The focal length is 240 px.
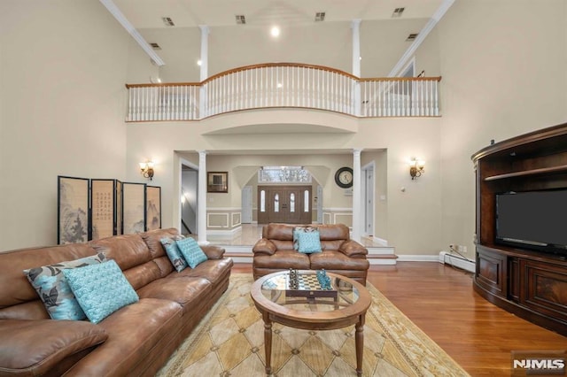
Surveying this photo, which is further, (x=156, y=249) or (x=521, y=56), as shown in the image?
(x=521, y=56)

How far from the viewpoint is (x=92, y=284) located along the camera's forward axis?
5.48 feet

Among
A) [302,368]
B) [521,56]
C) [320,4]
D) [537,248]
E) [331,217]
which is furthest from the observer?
[331,217]

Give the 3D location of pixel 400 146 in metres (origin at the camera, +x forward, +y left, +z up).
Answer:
(5.12, -2.56, 0.92)

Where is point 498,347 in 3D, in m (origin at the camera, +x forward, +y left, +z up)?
(2.14, -1.96, -1.45)

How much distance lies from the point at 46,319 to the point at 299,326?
1.68 metres

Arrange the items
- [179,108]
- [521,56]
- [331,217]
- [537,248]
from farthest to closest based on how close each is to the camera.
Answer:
[331,217]
[179,108]
[521,56]
[537,248]

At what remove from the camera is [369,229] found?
6672 millimetres

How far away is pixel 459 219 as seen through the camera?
461 centimetres

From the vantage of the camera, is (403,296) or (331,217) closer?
(403,296)

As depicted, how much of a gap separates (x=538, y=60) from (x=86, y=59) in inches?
284

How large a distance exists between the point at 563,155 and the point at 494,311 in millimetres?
2023

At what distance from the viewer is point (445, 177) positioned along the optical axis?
4957mm

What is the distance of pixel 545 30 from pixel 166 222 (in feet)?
23.6

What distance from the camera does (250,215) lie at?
38.3 feet

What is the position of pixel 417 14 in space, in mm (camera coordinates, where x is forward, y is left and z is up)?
(5008, -2858, 3707)

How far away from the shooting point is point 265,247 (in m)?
3.68

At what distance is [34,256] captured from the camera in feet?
5.49

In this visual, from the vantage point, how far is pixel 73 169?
4.04m

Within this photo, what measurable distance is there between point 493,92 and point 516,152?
149 cm

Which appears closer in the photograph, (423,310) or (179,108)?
(423,310)

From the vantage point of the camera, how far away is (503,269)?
2.89 metres

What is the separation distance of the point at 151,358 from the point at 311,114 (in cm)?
442
